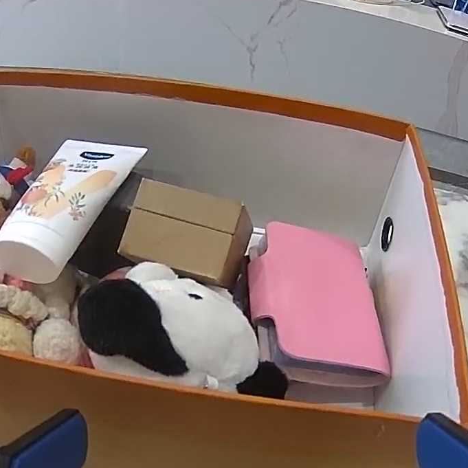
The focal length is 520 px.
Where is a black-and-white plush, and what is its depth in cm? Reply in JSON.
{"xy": [167, 324], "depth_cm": 21.4}
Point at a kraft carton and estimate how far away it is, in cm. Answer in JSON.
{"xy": [187, 228], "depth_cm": 26.1}
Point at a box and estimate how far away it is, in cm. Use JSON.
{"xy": [153, 436], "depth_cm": 19.1}
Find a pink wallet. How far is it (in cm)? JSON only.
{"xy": [315, 293], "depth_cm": 29.3}
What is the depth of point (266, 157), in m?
0.336
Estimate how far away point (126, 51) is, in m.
1.318
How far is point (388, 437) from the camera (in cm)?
17.5
